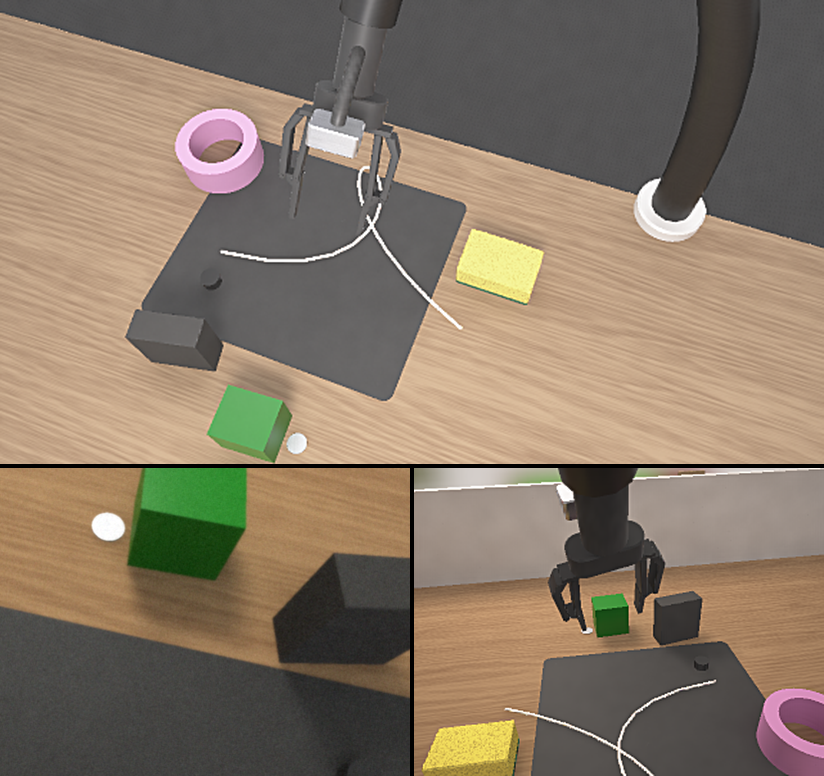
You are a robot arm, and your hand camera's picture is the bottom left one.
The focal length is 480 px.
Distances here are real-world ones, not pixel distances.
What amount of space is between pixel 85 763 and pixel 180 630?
0.364 feet

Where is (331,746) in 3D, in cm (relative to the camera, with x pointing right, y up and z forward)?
(8.5, -8.4, 32.6)

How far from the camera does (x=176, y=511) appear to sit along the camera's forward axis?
0.29 metres

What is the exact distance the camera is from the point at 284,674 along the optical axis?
1.115 feet

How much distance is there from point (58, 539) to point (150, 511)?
8.5 centimetres

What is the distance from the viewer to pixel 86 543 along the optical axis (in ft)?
1.12

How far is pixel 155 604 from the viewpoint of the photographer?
1.103ft

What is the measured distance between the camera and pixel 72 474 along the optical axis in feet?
1.19

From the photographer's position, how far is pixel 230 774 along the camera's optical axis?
298 millimetres

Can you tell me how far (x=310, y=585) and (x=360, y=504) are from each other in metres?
0.16

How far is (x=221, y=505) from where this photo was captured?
1.002ft

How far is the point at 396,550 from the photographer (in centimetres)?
42.1

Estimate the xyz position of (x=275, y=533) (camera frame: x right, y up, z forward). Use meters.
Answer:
(0.055, 0.070, 0.393)

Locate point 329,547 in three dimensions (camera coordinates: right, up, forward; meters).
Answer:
(0.099, 0.059, 0.402)

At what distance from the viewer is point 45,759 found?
0.27 meters

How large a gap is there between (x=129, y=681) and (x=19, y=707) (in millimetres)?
69
